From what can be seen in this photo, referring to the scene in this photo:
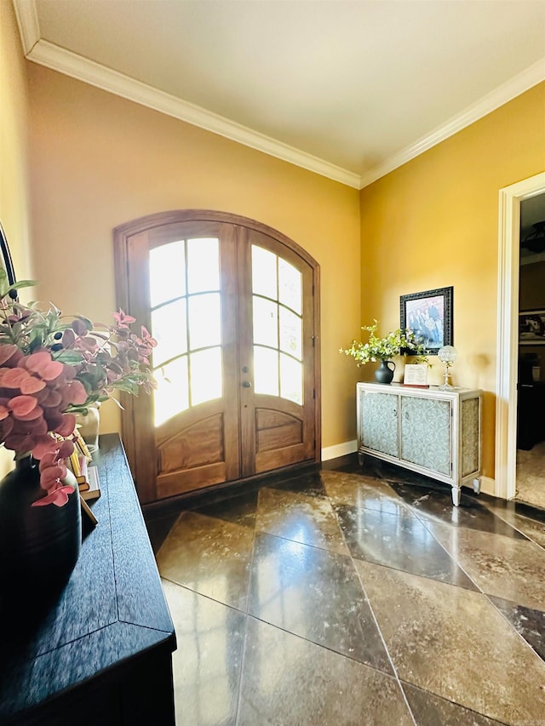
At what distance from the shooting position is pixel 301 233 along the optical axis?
296cm

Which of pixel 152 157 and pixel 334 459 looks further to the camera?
pixel 334 459

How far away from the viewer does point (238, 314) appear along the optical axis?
8.38 ft

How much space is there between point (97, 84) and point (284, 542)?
328 cm

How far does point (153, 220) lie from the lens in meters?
2.21

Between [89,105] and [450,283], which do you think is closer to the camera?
[89,105]

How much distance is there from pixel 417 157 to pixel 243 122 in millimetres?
1641

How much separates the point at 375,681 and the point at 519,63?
3.53 m

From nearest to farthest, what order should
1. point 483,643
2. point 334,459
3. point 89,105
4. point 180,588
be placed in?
point 483,643
point 180,588
point 89,105
point 334,459

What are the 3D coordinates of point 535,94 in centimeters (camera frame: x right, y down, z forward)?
(181, -185, 207)

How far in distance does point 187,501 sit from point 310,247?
8.50 ft

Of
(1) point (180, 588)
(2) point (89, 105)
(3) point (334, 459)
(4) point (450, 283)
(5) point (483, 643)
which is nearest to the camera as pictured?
(5) point (483, 643)

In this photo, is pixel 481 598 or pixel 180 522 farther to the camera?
pixel 180 522

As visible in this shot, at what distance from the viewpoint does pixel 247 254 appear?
8.54 feet

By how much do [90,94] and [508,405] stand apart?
3.72m

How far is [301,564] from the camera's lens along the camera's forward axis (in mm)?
1674

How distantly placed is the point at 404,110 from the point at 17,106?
2614 millimetres

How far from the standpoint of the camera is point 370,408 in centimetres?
291

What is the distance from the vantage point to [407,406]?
258 centimetres

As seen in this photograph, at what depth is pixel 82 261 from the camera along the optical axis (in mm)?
2031

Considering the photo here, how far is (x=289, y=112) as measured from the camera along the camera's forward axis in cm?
240

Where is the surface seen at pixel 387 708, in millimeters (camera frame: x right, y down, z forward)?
(387, 1160, 1004)

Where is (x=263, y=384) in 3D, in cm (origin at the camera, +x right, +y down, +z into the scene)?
(-8, 20, 275)
